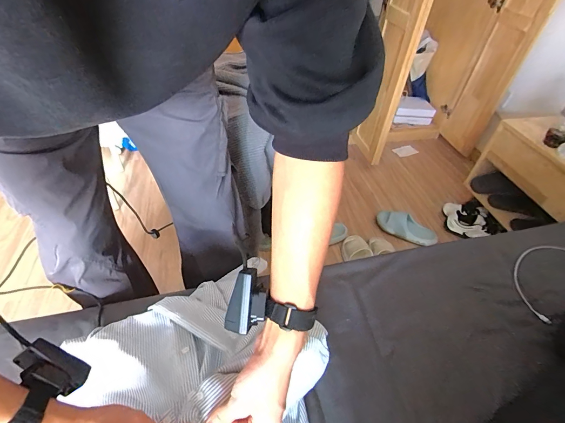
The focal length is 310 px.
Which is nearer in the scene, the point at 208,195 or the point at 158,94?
the point at 158,94

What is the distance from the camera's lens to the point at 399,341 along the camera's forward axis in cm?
58.8

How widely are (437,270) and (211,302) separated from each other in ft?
1.752

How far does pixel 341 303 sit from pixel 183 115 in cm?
48.5

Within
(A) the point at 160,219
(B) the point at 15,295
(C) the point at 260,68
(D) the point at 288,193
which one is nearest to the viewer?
(C) the point at 260,68

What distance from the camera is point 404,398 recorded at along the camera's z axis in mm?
520

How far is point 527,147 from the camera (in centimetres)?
107.4

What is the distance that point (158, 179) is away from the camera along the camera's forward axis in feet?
2.145

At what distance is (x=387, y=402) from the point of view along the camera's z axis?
1.701 feet

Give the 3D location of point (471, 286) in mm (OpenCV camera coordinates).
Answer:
(437, 173, 710)

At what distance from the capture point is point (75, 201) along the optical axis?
537 millimetres

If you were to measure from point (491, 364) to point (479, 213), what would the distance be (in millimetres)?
954

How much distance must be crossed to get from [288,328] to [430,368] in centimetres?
36.8

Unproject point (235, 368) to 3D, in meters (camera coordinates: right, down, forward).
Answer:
(-0.064, 0.213, 0.416)

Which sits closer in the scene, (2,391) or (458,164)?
(2,391)

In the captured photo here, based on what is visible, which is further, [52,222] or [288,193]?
[52,222]

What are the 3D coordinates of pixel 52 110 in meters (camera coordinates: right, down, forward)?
(-0.172, -0.076, 0.230)

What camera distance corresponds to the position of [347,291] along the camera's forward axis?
2.220ft

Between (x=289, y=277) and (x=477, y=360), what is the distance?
44.0cm

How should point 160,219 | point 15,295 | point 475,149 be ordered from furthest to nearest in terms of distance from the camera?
point 475,149
point 160,219
point 15,295

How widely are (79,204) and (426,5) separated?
4.594 feet

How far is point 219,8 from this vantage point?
0.716 feet

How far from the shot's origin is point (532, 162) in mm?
1065
